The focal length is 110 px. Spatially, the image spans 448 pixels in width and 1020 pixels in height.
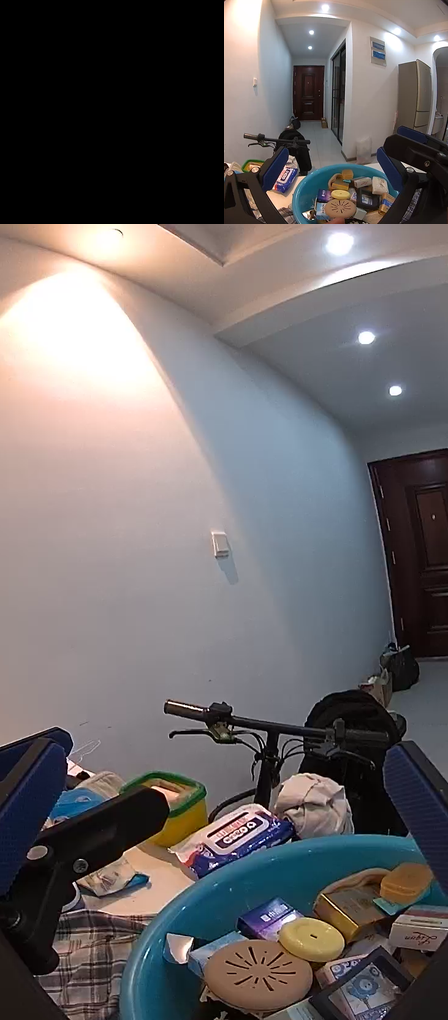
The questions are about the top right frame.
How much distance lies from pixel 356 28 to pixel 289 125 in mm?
2934

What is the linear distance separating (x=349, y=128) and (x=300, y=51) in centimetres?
285.1

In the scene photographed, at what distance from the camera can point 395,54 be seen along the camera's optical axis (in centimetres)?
155.5

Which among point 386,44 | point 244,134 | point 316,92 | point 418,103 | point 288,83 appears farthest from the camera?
point 316,92

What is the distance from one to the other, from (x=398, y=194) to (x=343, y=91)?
2.16m

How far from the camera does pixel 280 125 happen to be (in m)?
2.09

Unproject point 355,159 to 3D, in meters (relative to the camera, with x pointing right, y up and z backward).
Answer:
(0.342, -0.833, -1.704)

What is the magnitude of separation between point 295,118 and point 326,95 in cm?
128.7

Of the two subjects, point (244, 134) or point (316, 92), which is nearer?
point (244, 134)

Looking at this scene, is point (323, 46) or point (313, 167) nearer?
point (313, 167)

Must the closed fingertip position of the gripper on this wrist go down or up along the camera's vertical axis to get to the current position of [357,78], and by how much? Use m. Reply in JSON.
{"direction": "up", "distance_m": 0.530}

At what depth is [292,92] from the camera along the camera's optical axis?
12.212ft

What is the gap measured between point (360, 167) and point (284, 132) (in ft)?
3.02

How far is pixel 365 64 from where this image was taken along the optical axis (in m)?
1.46

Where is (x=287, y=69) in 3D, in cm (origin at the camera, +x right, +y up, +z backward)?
(-136.3, 120.2, -259.6)

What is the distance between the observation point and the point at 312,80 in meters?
3.83

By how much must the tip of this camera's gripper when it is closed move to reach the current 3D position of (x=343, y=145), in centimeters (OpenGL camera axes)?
(15.3, -58.0, -173.7)

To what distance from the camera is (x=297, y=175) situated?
0.43 metres

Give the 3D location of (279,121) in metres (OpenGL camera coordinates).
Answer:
(-1.174, -0.196, -1.967)

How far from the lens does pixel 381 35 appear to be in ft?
4.69

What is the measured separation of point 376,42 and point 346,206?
200.8 centimetres

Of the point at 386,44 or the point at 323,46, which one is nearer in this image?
the point at 386,44

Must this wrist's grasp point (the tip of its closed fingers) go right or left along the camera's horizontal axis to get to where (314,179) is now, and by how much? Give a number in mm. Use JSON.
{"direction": "left", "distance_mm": 73}

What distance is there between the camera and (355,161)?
5.516 feet

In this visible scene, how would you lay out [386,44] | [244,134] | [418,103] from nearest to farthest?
[244,134], [418,103], [386,44]

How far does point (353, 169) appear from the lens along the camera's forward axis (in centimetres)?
39.0

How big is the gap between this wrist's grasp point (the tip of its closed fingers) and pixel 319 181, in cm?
30.9
